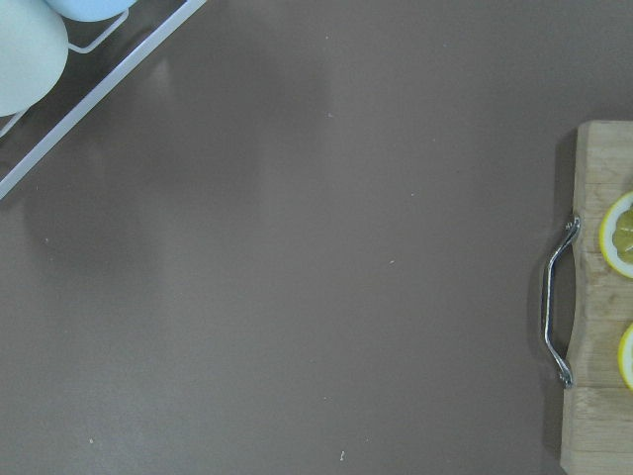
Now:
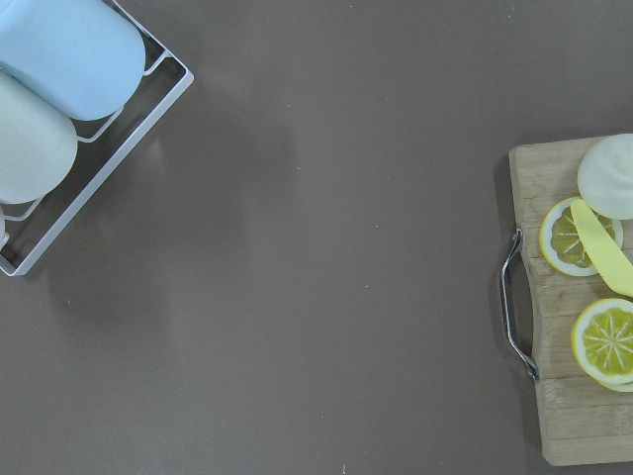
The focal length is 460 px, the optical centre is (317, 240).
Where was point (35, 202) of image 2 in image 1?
[14, 117]
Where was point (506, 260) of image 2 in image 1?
[556, 251]
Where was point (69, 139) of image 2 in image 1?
[59, 43]
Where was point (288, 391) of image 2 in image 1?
[290, 367]
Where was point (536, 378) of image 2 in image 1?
[569, 384]
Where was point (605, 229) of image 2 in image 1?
out of view
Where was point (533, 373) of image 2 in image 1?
[566, 378]
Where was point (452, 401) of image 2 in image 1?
[470, 397]
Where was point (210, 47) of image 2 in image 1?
out of view
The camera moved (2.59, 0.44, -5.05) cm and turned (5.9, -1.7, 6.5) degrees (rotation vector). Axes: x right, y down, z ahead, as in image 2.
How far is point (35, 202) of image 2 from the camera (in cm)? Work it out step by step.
Match in image 1: (14, 117)
Lens distortion: small
With the camera's turn undone = (14, 117) rotated by (-5.9, 1.7, -6.5) degrees = (30, 201)
Disparity in x = 30 - 35 = -5 px, too small to triangulate
Depth by eye ~ 39.1 cm
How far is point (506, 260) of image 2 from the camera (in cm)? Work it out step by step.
Match in image 1: (556, 251)
Lens distortion: small
With the camera's turn undone = (556, 251) rotated by (-5.9, 1.7, -6.5) degrees = (577, 271)
Disparity in x = 577 - 506 = 71 px
Pixels from centre = 577 - 317 = 260 px
Depth = (focal length * move right - pixels from centre * move ahead) / disparity = (460 * 2.59 - 260 * (-5.05)) / 71 = (1191.4 - (-1313)) / 71 = 2504.4 / 71 = 35.3 cm
